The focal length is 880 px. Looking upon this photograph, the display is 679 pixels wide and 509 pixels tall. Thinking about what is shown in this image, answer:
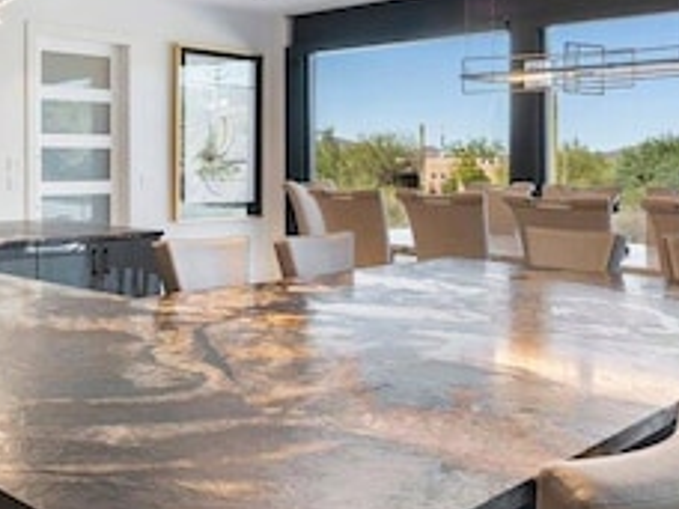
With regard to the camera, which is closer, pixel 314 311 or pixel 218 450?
pixel 218 450

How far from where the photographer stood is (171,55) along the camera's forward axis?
25.2ft

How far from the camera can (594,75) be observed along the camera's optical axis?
5.51 m

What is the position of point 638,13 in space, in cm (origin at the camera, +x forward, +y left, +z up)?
(673, -216, 180)

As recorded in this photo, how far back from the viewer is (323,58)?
8.73 meters

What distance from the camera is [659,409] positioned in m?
1.39

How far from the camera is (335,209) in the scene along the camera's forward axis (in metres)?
4.92

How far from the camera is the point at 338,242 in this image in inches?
129

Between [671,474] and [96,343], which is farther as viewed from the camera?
[96,343]

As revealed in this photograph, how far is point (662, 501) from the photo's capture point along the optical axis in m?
0.85

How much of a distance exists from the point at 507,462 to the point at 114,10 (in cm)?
679

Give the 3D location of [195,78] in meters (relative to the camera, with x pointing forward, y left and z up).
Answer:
(7.95, 1.36, 1.64)

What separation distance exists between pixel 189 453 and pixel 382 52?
7.63m

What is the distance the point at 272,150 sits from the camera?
8.82m

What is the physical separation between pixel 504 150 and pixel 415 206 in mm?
3163

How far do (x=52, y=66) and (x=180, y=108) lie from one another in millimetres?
1333

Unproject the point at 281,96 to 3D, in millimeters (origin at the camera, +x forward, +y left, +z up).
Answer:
(8718, 610, 1599)

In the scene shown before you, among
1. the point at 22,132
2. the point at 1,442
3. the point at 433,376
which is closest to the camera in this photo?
the point at 1,442

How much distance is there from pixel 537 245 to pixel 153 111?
4873 mm

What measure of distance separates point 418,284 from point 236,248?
0.58m

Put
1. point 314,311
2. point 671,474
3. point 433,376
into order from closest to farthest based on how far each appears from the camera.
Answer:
point 671,474 → point 433,376 → point 314,311

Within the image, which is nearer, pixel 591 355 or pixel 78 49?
pixel 591 355

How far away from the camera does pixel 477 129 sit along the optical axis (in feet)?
25.4
